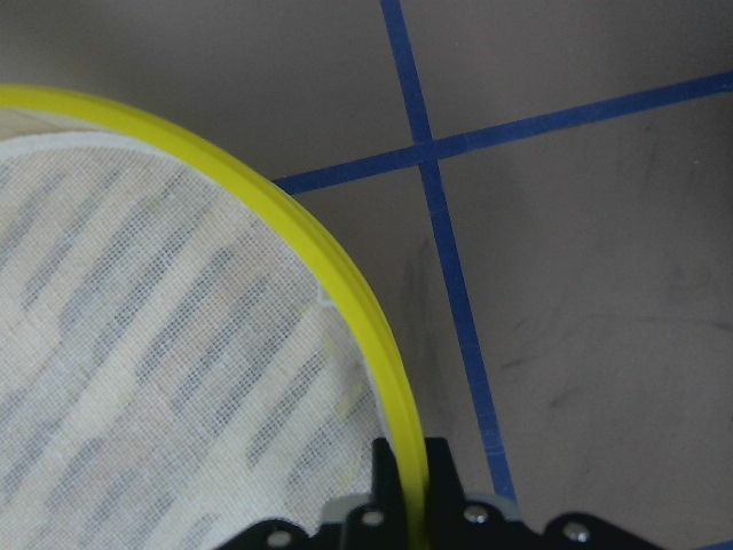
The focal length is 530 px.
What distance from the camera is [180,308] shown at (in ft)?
0.543

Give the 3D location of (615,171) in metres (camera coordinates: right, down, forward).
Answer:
(0.127, -0.053, 0.278)

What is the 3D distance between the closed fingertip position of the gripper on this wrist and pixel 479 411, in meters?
0.127

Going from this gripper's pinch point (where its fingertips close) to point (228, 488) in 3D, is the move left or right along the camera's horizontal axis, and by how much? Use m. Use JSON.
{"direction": "left", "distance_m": 0.057}

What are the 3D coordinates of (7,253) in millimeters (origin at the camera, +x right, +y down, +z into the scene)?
(-114, -6, 164)

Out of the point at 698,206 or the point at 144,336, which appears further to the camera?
the point at 698,206

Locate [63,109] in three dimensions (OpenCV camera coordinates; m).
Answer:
(-0.074, -0.039, 0.126)

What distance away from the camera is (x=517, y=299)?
278 mm

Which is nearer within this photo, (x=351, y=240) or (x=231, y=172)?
(x=231, y=172)

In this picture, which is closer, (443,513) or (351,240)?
(443,513)

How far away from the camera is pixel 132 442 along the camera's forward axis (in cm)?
17.1

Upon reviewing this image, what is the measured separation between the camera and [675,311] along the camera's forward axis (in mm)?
276

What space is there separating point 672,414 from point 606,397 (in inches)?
1.41

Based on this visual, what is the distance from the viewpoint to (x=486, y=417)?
278 mm

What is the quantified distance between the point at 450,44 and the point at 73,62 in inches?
7.98

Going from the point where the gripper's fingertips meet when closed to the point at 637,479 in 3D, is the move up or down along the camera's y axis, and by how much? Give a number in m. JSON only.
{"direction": "down", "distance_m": 0.049}

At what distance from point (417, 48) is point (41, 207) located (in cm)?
19.8

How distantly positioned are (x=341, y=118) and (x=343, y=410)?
0.568 ft

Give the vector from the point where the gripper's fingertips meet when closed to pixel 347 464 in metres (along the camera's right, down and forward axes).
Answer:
(-0.019, -0.002, -0.001)

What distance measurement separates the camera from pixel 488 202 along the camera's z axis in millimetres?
279

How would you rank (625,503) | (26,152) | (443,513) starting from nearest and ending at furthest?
(443,513) → (26,152) → (625,503)

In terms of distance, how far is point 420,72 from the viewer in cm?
28.0

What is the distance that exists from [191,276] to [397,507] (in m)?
0.092

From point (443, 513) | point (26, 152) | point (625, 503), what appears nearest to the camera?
point (443, 513)

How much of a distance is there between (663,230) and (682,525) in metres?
0.154

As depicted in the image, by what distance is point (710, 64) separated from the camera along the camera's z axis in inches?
10.91

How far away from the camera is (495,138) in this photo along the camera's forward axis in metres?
0.279
